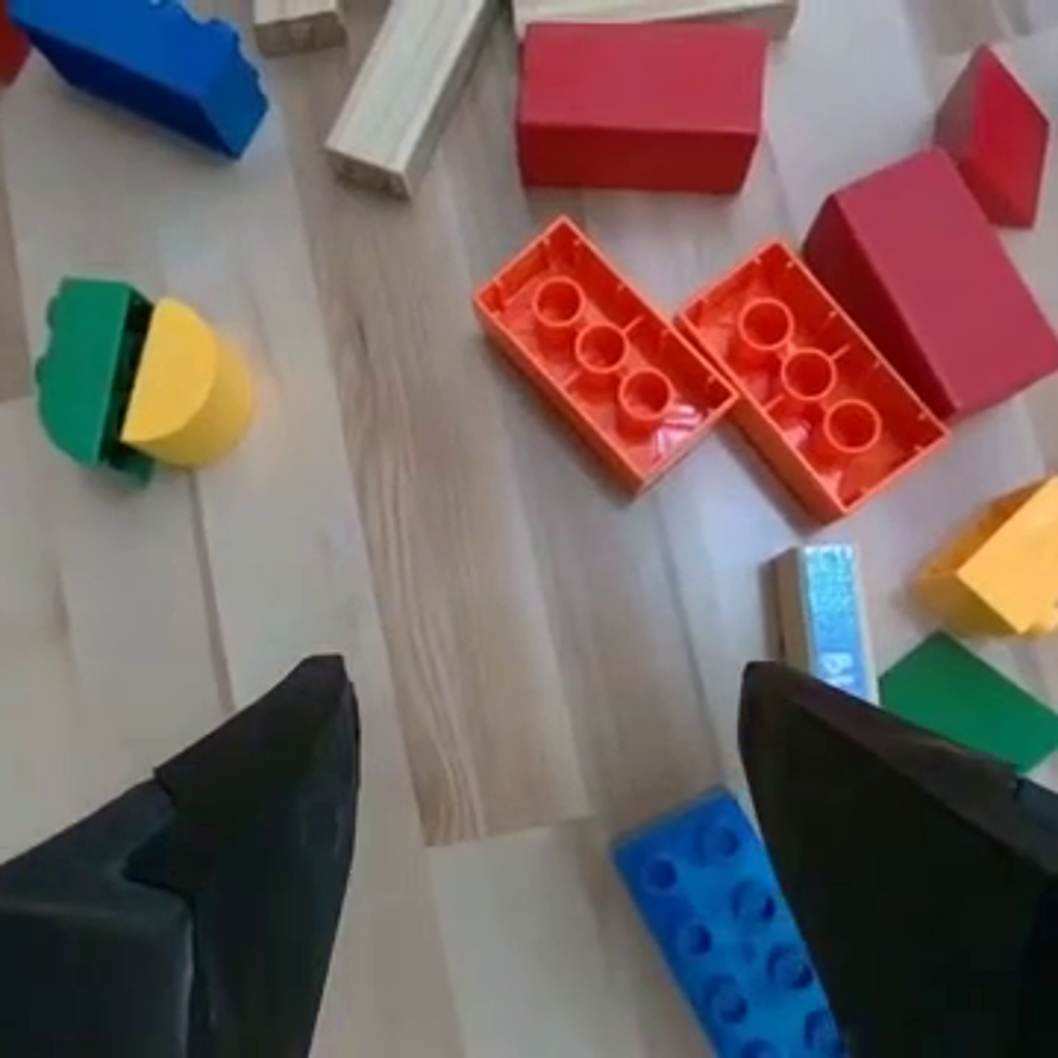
Prompt: With respect to the small orange block @ (x=612, y=365), does the small red block @ (x=639, y=89) appear down or up in the frame?
Response: up

Prompt: Considering the location of the small orange block @ (x=612, y=365), what displacement along the camera's left/right, up/down and forward/back would the blue block @ (x=692, y=862) need to reach it? [millimeters] Count left and down and forward as positive.
Response: 15, -119, 24

Prompt: For grasp planning: is the width of the small orange block @ (x=612, y=365) more than 47 millimeters?
Response: No

